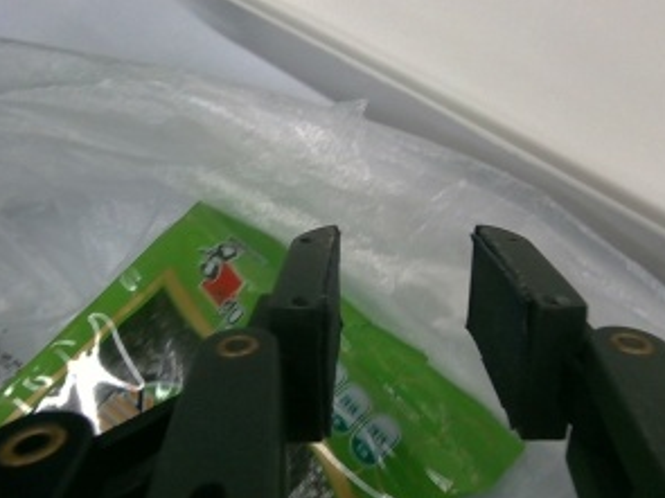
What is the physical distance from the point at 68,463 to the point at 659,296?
13.9cm

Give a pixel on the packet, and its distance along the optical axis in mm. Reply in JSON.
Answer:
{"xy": [161, 354], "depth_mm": 142}

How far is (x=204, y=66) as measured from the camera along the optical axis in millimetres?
213

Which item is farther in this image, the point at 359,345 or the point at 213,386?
the point at 359,345

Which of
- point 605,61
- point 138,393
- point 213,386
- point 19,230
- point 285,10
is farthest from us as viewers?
point 285,10

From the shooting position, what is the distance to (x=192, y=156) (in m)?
0.187

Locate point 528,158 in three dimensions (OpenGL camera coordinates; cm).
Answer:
(5.6, 2.6, -13.6)

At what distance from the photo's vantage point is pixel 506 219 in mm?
142

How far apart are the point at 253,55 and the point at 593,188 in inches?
5.77

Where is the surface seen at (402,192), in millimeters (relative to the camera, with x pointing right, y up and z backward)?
(23, 18, -155)

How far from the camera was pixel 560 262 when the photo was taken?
13.0 cm

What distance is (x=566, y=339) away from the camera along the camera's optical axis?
0.071 metres

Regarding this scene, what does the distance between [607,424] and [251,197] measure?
0.444 feet

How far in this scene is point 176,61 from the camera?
219mm

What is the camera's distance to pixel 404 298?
0.144 metres

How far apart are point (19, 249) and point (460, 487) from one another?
0.171 meters

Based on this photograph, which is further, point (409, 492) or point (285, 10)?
point (285, 10)

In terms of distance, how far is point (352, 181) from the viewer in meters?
0.161
